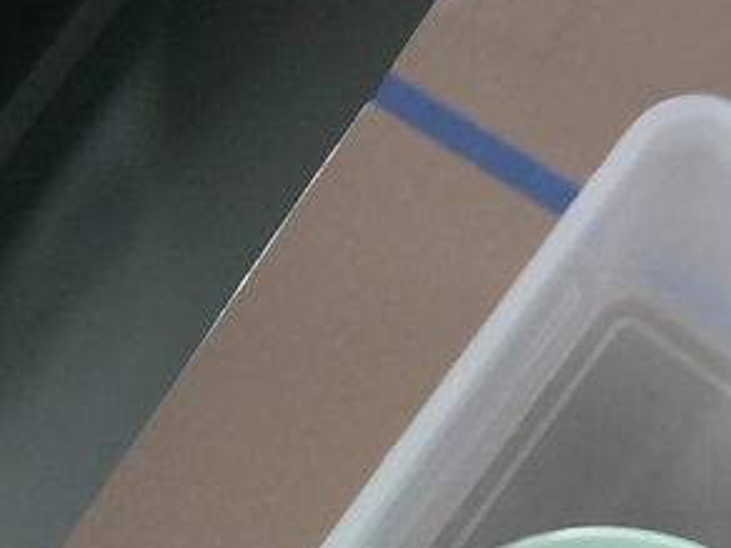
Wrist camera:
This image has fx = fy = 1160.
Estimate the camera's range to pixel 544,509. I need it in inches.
Approximately 11.9 inches

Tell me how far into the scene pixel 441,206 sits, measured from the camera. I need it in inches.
Approximately 13.0 inches

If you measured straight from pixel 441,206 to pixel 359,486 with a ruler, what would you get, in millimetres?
Approximately 82 millimetres

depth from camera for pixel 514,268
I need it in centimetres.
Approximately 32.3 centimetres

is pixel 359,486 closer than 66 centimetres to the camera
Yes

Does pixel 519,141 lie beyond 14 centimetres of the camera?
Yes

